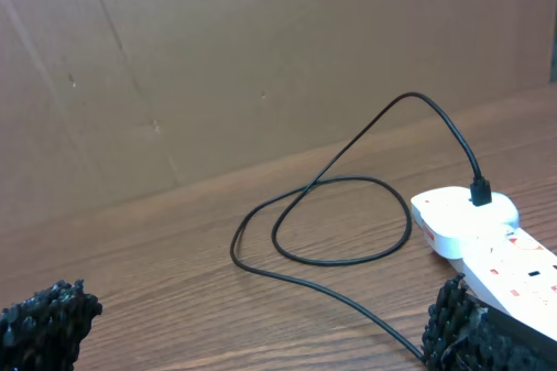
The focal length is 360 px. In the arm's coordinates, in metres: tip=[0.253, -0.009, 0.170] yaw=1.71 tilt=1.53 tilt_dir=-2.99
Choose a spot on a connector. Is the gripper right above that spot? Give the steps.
Connector: pixel (481, 197)
Where the gripper would land: below the image
Error right in the image ≈ 0.152 m
Error up in the image ≈ 0.186 m
Image right, in the arm's axes = (cos(yaw), sin(yaw)) = (cos(1.71), sin(1.71)) = (-0.139, 0.990)
Image up, in the arm's axes = (-sin(yaw), cos(yaw)) = (-0.990, -0.139)
Move = error right × image right + error up × image up = 0.152 × (-0.139, 0.990) + 0.186 × (-0.990, -0.139) = (-0.205, 0.125) m
Target = tip + move = (0.253, -0.009) + (-0.205, 0.125) = (0.048, 0.116) m
Length of the move = √((-0.205)² + 0.125²) = 0.240 m
Lined up (within 0.02 m)? 0.240 ≥ 0.02, so no
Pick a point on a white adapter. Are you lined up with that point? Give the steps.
White adapter: pixel (521, 279)
Where the gripper would land: below the image
Error right in the image ≈ 0.149 m
Error up in the image ≈ 0.126 m
Image right, in the arm's axes = (cos(yaw), sin(yaw)) = (cos(1.71), sin(1.71)) = (-0.139, 0.990)
Image up, in the arm's axes = (-sin(yaw), cos(yaw)) = (-0.990, -0.139)
Move = error right × image right + error up × image up = 0.149 × (-0.139, 0.990) + 0.126 × (-0.990, -0.139) = (-0.145, 0.130) m
Target = tip + move = (0.253, -0.009) + (-0.145, 0.130) = (0.108, 0.121) m
Length of the move = √((-0.145)² + 0.130²) = 0.195 m
Lined up (within 0.02 m)? 0.195 ≥ 0.02, so no
